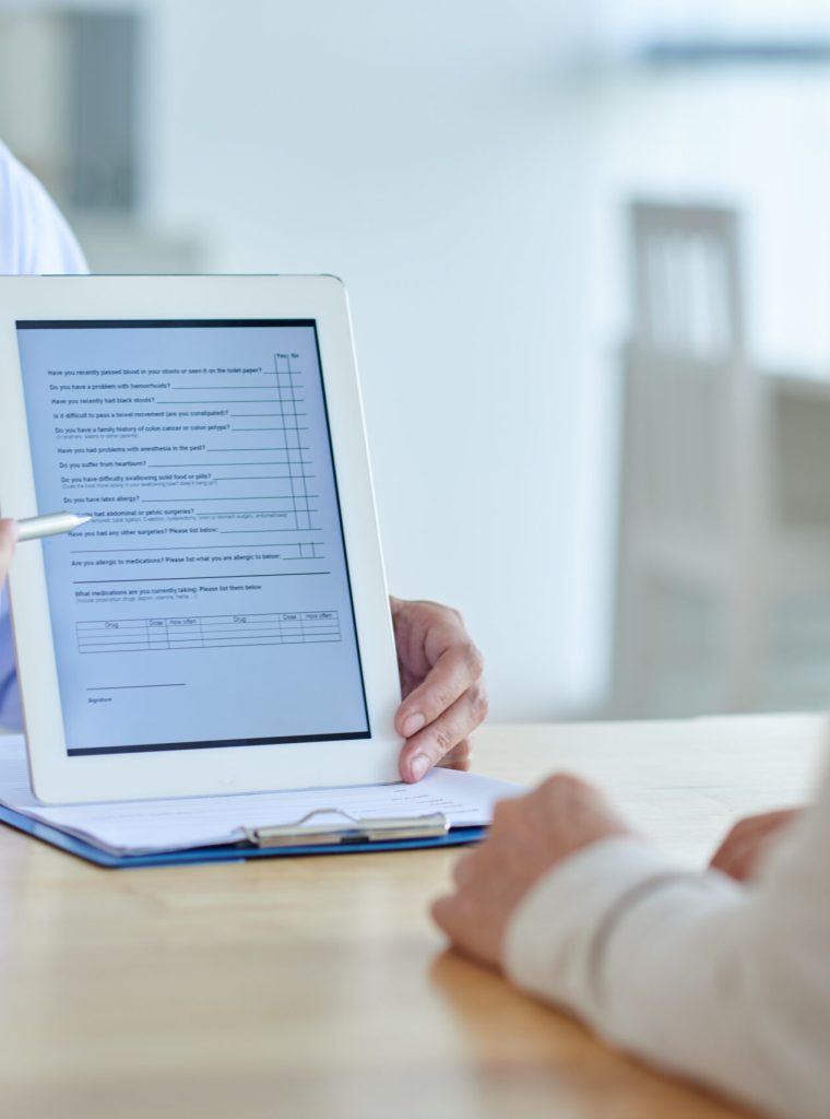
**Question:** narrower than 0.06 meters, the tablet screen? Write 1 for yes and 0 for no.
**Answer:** 0

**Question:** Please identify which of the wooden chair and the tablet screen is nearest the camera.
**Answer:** tablet screen

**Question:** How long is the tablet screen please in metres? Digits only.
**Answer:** 0.20

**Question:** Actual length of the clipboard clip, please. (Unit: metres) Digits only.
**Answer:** 0.09

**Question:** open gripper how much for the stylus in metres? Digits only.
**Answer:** 0.01

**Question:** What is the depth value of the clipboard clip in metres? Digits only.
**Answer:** 1.12

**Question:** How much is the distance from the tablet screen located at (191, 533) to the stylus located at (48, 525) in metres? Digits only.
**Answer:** 0.08

